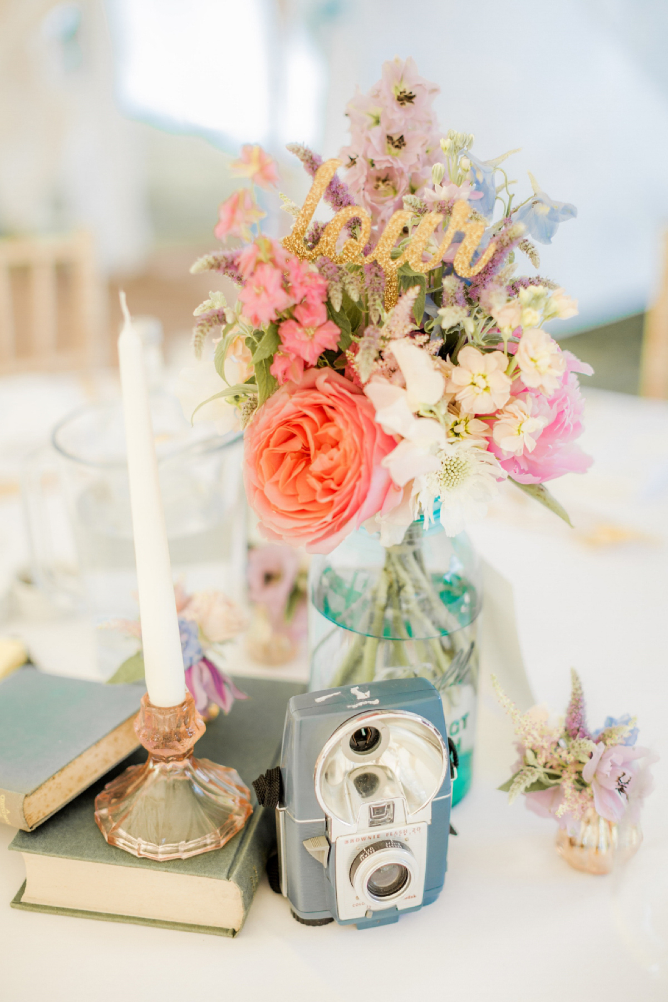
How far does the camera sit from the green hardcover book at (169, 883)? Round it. 0.54 metres.
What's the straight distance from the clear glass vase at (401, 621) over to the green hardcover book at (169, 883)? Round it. 0.19 metres.
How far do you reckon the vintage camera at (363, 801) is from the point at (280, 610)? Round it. 0.27 metres.
